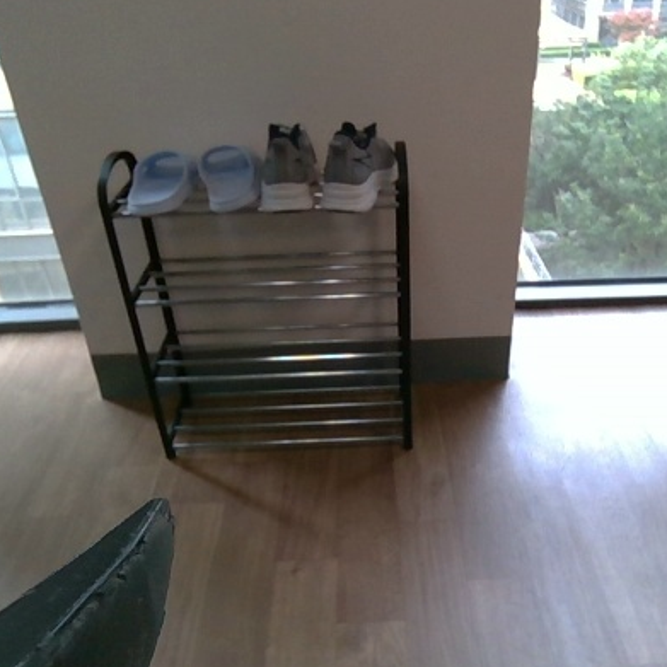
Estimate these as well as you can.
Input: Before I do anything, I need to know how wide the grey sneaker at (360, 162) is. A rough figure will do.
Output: roughly 12 cm
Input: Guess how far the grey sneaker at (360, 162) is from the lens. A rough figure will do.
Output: roughly 111 cm
